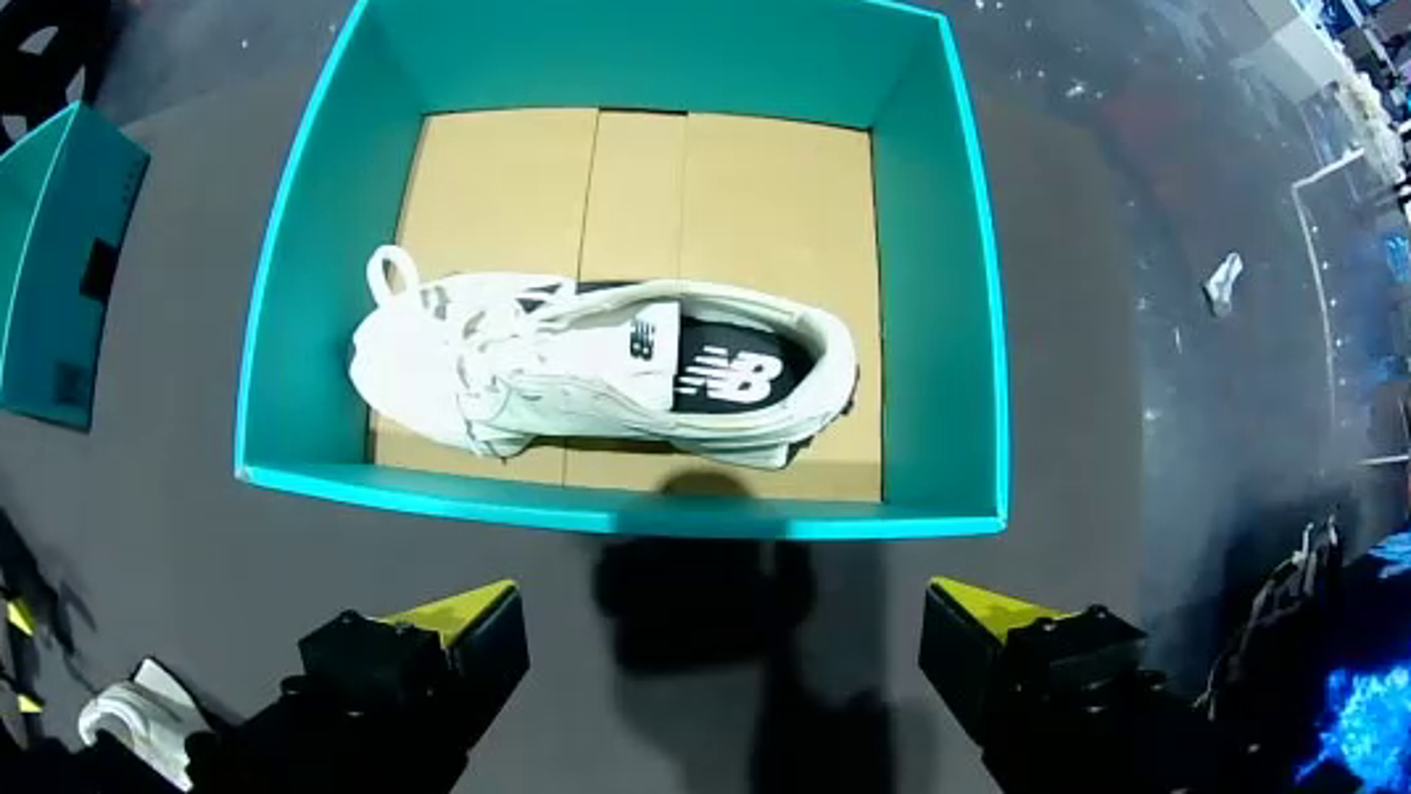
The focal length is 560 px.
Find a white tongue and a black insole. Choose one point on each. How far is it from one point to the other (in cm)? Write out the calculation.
White tongue: pixel (634, 357), depth: about 25.4 cm
Black insole: pixel (731, 370), depth: about 30.7 cm
Gap in the image plane: about 4.5 cm
Depth gap = 30.7 - 25.4 = 5.3 cm
Straight-line distance = sqrt(gap in the image plane^2 + depth gap^2) = sqrt(4.5^2 + 5.3^2) = 7.0 cm
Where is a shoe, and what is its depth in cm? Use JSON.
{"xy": [486, 362], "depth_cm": 25.9}
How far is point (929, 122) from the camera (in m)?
0.300
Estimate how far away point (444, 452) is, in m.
0.331
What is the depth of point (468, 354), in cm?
26.3
